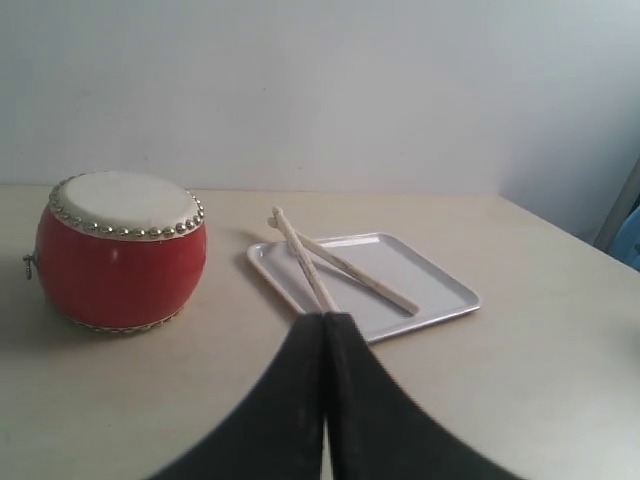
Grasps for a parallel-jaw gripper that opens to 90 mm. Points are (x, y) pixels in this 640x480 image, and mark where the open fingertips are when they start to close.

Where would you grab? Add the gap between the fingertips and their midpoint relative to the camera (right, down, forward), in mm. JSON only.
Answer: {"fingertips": [[269, 247], [316, 265]], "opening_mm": 64, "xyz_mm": [-31, 48, 604]}

